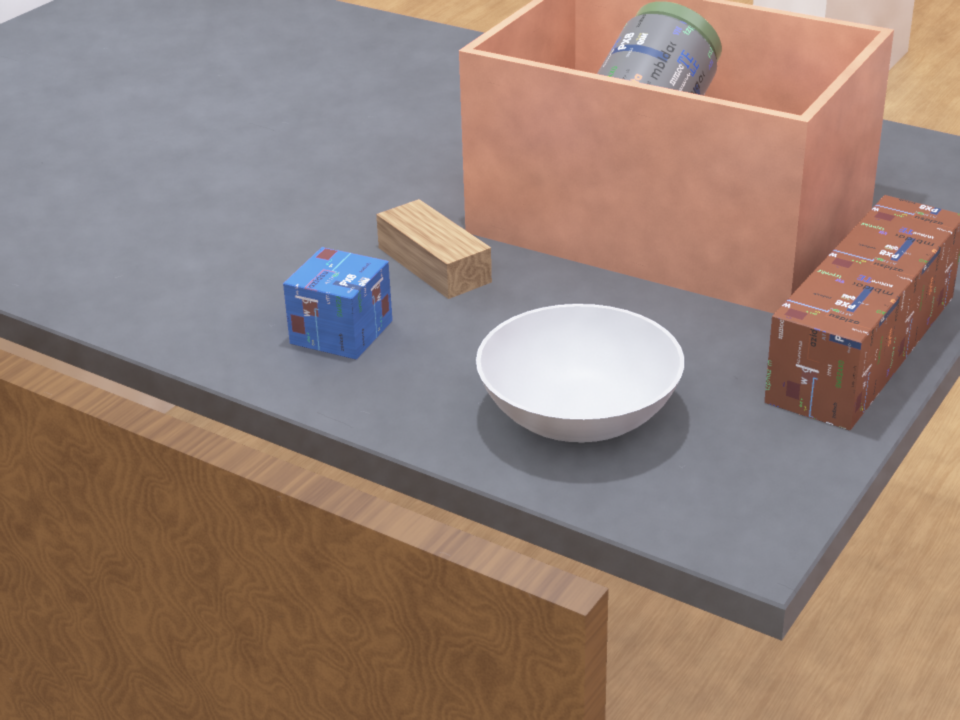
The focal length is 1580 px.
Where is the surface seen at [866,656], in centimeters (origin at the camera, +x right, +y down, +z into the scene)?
(45.3, 34.7, 184.5)

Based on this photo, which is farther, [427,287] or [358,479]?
[358,479]

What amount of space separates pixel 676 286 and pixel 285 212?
0.369 m

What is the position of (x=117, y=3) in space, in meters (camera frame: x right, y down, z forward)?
(-0.431, -0.424, 1.875)

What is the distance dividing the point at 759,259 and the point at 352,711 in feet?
1.934

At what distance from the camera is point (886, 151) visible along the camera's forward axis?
1.494 m

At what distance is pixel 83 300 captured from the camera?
1.306 meters

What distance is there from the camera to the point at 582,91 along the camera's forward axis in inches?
49.16

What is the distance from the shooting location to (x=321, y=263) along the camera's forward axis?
4.047 ft

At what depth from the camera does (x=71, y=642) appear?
3.022ft

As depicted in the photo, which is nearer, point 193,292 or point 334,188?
point 193,292

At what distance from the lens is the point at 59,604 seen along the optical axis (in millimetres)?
907

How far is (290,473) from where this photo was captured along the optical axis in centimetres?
74.8

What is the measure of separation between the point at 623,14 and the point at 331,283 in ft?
1.338

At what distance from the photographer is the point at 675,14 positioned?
1301mm

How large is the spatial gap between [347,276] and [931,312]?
1.492ft
